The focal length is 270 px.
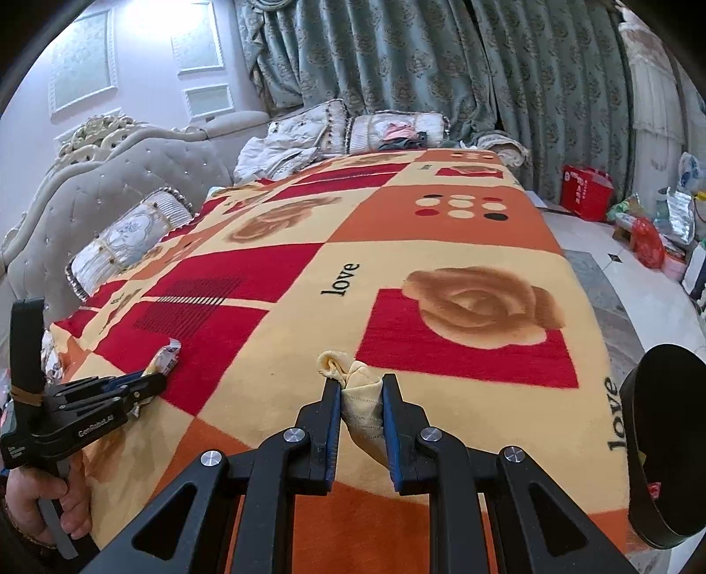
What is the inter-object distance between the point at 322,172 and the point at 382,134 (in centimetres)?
90.3

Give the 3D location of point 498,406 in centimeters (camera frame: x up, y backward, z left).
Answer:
(-5.6, -14.2, -8.7)

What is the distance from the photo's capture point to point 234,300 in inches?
11.32

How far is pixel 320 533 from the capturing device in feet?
0.34

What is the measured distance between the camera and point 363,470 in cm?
13.1

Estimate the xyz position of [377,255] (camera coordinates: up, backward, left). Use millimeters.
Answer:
(66, -301, -26)

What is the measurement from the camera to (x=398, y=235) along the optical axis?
1.086ft

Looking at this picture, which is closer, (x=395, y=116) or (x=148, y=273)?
(x=148, y=273)

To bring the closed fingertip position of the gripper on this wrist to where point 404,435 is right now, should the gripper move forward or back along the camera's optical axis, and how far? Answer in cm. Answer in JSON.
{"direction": "back", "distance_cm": 5.2}

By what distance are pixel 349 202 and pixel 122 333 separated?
1.460ft

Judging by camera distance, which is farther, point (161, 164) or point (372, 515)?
point (161, 164)

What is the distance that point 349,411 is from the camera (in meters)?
0.11

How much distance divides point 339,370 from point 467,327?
0.12 m

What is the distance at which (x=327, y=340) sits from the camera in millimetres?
214

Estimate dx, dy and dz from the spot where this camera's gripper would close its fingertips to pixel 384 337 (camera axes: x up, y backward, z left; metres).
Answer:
(0.018, -0.076, -0.021)

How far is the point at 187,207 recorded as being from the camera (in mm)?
1047

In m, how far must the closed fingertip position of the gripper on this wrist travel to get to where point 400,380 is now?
0.05

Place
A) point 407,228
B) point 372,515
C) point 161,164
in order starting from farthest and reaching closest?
point 161,164, point 407,228, point 372,515

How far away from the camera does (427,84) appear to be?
1265 mm

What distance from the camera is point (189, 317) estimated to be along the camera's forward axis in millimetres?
281

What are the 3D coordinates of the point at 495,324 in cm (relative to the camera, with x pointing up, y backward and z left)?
(-0.8, -19.1, -10.9)

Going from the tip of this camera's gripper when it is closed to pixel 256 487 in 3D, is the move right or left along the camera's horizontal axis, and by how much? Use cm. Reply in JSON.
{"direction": "left", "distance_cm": 2.5}

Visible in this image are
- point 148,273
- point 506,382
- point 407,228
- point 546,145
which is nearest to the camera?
point 506,382

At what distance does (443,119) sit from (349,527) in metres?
1.82

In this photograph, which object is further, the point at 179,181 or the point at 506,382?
the point at 179,181

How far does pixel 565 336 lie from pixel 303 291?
0.24m

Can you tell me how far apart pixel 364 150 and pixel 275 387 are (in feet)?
5.54
